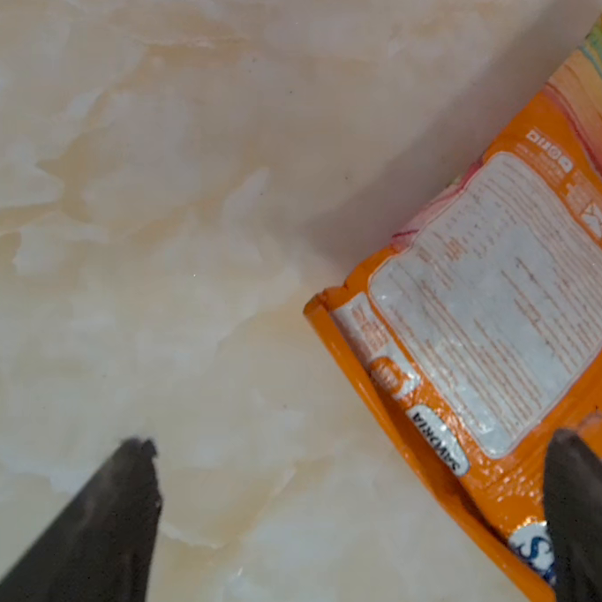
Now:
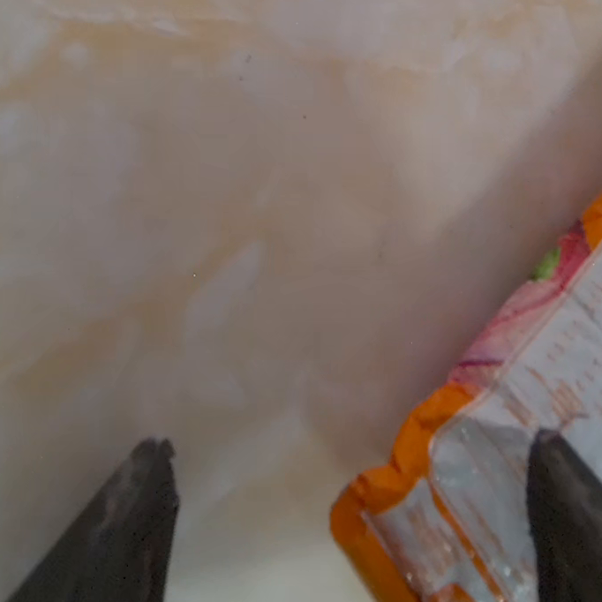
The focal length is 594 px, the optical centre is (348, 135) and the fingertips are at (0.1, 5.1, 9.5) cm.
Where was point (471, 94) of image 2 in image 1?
[407, 74]
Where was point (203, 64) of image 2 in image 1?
[227, 65]
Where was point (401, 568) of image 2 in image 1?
[350, 344]
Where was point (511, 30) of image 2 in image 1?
[436, 30]
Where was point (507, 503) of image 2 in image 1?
[417, 309]
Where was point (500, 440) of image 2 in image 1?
[413, 273]
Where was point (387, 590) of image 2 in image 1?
[343, 356]
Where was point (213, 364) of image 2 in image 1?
[241, 237]
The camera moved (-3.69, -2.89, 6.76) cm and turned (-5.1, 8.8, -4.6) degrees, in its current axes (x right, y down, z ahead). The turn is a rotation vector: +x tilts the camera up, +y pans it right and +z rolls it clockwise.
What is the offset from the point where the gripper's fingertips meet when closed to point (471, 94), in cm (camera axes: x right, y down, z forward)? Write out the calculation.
In image 1: (407, 74)
Lens distortion: small
Corrected for the turn = (407, 74) rotated by (5.1, -8.8, 4.6) degrees = (323, 22)
Parallax in x = 323 − 471 = -148 px
Pixels from centre = 323 − 348 = -25 px
Depth = (focal length × move right − pixels from centre × move ahead) / parallax = (594 × (-3.69) − (-25) × 6.76) / (-148) = (-2191.86 − (-169)) / (-148) = -2022.86 / (-148) = 13.7 cm
Right of the camera = (x − centre x) × depth / focal length = (471 − 348) × 13.7 / 594 = 2.8 cm
Down from the camera = (y − centre y) × depth / focal length = (94 − 135) × 13.7 / 594 = -0.9 cm
Offset = (right, down, depth) − fingertips = (2.8, -0.9, 13.7) − (0.1, 5.1, 9.5) = (2.7, -6.0, 4.2) cm
Would closing now pinch that exact spot? no
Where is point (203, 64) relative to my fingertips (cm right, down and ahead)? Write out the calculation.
In image 1: (227, 65)
Lens distortion: small
Corrected for the turn = (227, 65) rotated by (5.1, -8.8, 4.6) degrees = (134, -8)
Parallax in y = -8 − 64 = -72 px
Pixels from centre = -8 − 135 = -143 px
Depth = (focal length × move down − pixels from centre × move ahead) / parallax = (594 × (-2.89) − (-143) × 6.76) / (-72) = (-1716.66 − (-966.68)) / (-72) = -749.98 / (-72) = 10.4 cm
Right of the camera = (x − centre x) × depth / focal length = (203 − 348) × 10.4 / 594 = -2.5 cm
Down from the camera = (y − centre y) × depth / focal length = (64 − 135) × 10.4 / 594 = -1.2 cm
Offset = (right, down, depth) − fingertips = (-2.5, -1.2, 10.4) − (0.1, 5.1, 9.5) = (-2.6, -6.3, 0.9) cm
Would closing now pinch that exact spot? no
